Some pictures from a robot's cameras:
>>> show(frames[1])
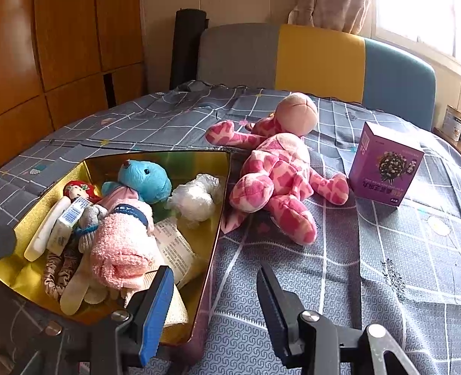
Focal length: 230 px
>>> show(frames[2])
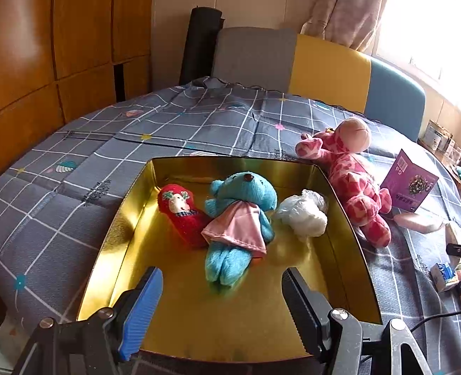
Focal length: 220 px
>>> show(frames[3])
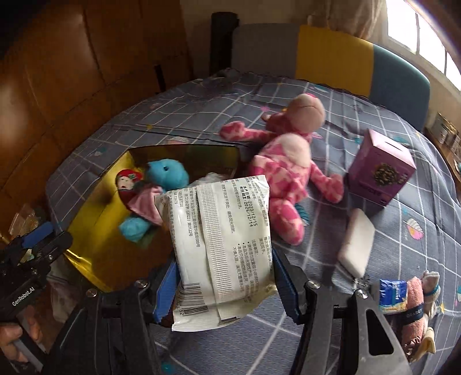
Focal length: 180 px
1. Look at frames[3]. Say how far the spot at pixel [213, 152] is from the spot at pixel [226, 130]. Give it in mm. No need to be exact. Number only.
55
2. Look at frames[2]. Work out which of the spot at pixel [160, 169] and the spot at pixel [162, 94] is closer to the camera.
spot at pixel [160, 169]
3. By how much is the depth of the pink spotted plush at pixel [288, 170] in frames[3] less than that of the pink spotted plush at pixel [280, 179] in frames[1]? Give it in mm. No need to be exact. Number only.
53
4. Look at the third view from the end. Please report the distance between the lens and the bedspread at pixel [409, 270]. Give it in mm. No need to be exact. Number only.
230
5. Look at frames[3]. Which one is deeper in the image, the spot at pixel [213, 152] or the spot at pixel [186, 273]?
spot at pixel [213, 152]
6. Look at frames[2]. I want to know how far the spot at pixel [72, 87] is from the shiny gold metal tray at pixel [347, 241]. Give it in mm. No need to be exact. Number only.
1051
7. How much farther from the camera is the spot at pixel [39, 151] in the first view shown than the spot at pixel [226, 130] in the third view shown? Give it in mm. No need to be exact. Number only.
294
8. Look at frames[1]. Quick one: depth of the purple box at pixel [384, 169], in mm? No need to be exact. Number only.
309
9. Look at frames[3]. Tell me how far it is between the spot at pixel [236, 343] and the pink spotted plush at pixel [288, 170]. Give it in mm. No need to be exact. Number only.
226
